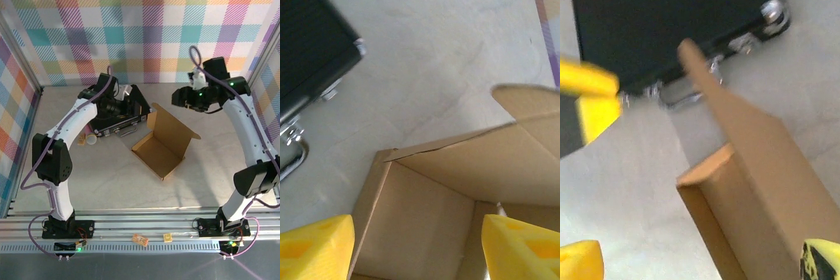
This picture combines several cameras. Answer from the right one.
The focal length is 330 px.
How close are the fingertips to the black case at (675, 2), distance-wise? 356 millimeters.
